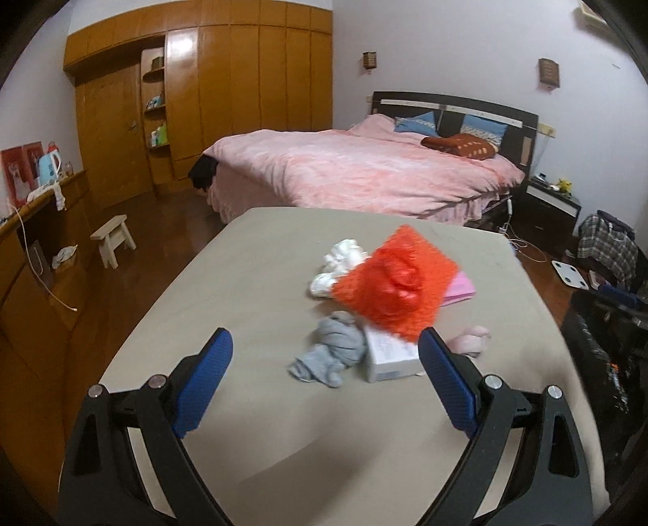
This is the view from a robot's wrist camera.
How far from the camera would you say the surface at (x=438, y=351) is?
8.7cm
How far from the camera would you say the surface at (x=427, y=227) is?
46.1cm
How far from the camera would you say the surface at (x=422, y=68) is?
189.7cm
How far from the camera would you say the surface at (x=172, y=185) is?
249.8cm
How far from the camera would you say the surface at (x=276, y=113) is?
279.6cm
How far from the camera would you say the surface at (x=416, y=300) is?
19.2cm
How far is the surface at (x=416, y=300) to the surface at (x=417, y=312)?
2.2cm
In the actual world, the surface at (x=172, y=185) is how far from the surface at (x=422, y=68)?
316.4cm
